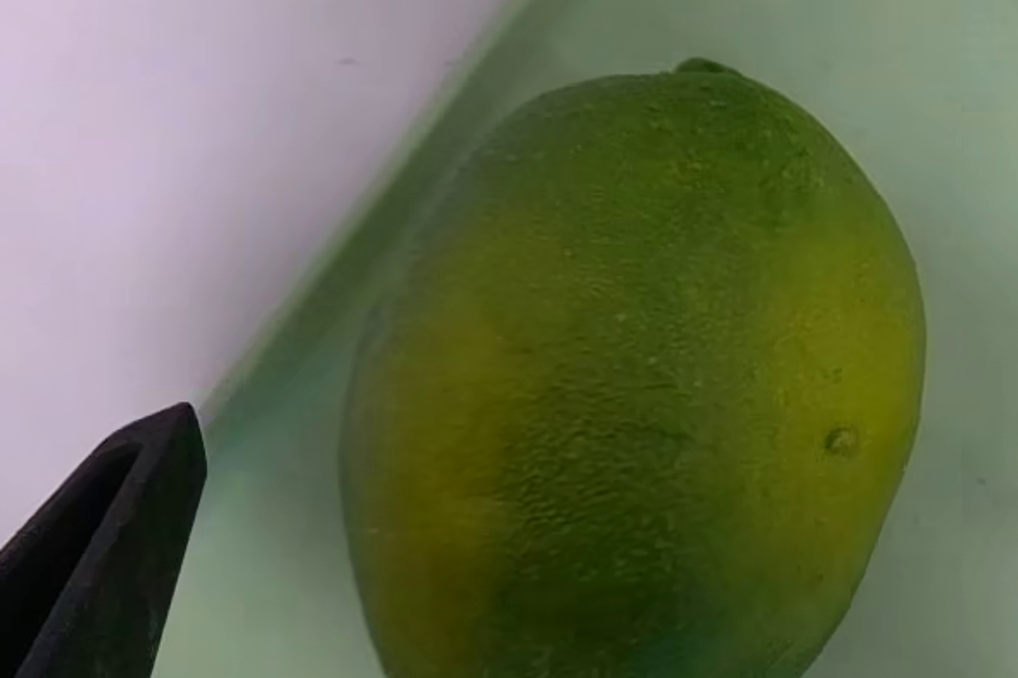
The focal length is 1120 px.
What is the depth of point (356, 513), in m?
0.125
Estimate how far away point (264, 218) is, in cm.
17.6
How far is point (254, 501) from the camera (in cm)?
17.5
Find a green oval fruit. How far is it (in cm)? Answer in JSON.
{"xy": [630, 413], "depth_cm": 10.5}
